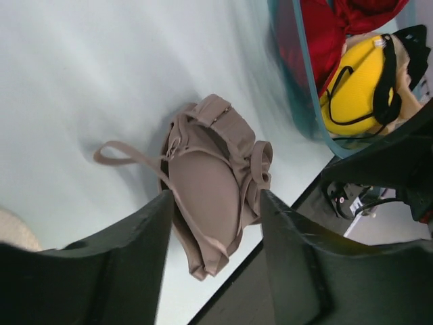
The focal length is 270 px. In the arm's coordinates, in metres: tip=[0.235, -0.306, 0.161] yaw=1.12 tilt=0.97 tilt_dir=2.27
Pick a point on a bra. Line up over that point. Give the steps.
Bra: at (208, 181)
Where the gripper would land: (160, 178)
Error right in the picture ~ 0.044 m
Error up in the picture ~ -0.004 m
Picture right, in the arm's axes = (cos(yaw), sin(yaw)) = (cos(1.12), sin(1.12)) = (0.436, 0.900)
Picture up, in the arm's axes = (-sin(yaw), cos(yaw)) = (-0.900, 0.436)
Move = error right * picture right + error up * picture up = 0.044 * (0.436, 0.900) + (-0.004) * (-0.900, 0.436) = (0.023, 0.038) m
Goal = tip + move = (0.235, -0.306) + (0.023, 0.038) = (0.258, -0.268) m
Length of the move = sqrt(0.023**2 + 0.038**2) = 0.044 m
Lined up before the move (within 0.02 m)? 0.044 >= 0.02, so no
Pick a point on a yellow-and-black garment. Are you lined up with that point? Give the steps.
Yellow-and-black garment: at (355, 81)
Where the gripper would land: (160, 178)
Error right in the picture ~ 0.247 m
Error up in the picture ~ 0.111 m
Picture right, in the arm's axes = (cos(yaw), sin(yaw)) = (cos(1.12), sin(1.12)) = (0.436, 0.900)
Picture up, in the arm's axes = (-sin(yaw), cos(yaw)) = (-0.900, 0.436)
Move = error right * picture right + error up * picture up = 0.247 * (0.436, 0.900) + 0.111 * (-0.900, 0.436) = (0.008, 0.271) m
Goal = tip + move = (0.235, -0.306) + (0.008, 0.271) = (0.243, -0.035) m
Length of the move = sqrt(0.008**2 + 0.271**2) = 0.271 m
Lined up (within 0.02 m)? 0.271 >= 0.02, so no
